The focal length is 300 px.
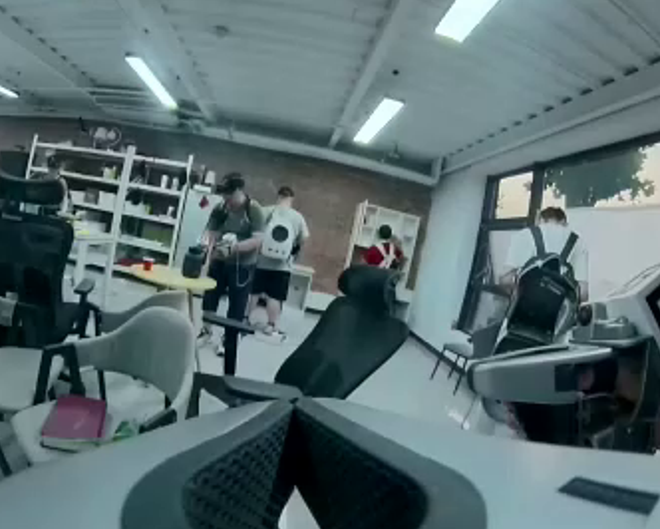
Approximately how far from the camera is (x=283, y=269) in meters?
3.280

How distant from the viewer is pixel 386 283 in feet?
3.741

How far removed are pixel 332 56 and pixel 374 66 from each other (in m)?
0.481

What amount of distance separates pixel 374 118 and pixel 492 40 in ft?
4.769

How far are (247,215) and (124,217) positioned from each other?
2906 mm

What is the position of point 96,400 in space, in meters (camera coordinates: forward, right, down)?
(0.765, -0.757, 0.466)

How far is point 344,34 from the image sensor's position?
2.242 meters

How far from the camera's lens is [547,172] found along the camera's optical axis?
318.7 centimetres

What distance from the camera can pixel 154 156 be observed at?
4.145 meters

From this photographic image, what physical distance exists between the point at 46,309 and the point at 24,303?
0.105 m

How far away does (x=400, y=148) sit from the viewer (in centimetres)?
479.1

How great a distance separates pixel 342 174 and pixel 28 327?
4535 mm

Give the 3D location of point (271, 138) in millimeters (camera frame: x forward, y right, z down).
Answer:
(4475, -899, -2021)

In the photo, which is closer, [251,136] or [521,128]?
[521,128]

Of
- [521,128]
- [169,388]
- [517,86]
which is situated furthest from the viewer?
[521,128]

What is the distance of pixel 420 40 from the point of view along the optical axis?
2.162 metres

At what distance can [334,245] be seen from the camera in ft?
15.817

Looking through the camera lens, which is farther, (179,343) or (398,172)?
(398,172)

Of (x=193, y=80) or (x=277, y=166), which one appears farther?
(x=277, y=166)

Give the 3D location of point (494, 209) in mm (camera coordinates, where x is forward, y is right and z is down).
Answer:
(4010, 2315, -749)

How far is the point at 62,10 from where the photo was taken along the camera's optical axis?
166.8cm

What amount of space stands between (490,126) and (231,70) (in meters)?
3.209

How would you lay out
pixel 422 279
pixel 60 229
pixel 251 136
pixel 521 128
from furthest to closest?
1. pixel 422 279
2. pixel 251 136
3. pixel 521 128
4. pixel 60 229
